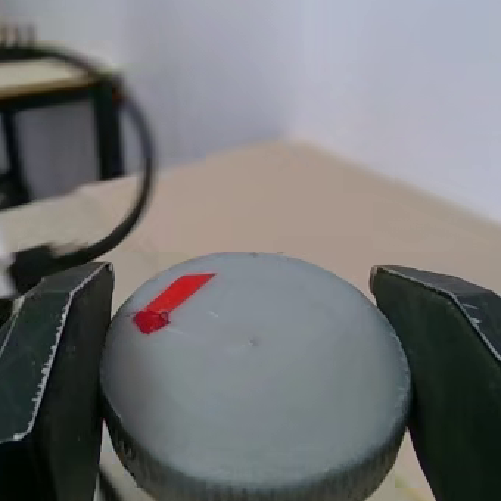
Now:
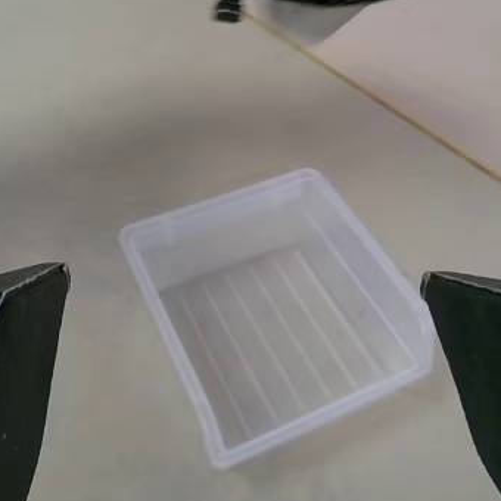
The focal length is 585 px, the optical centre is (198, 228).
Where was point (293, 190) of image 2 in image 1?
out of view
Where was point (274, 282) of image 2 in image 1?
out of view
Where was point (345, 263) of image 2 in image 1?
out of view
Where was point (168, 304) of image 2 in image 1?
out of view
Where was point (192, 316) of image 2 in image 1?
out of view
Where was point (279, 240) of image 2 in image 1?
out of view
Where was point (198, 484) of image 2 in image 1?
out of view
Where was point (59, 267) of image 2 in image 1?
on the gripper
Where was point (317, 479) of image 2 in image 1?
out of view
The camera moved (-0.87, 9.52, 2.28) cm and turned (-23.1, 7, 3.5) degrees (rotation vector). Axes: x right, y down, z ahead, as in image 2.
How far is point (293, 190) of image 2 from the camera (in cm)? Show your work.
Same point in image 1: out of view, so can't triangulate
Depth ≈ 28.2 cm
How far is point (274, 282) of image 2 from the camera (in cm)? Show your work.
Same point in image 1: out of view, so can't triangulate
Depth ≈ 28.9 cm
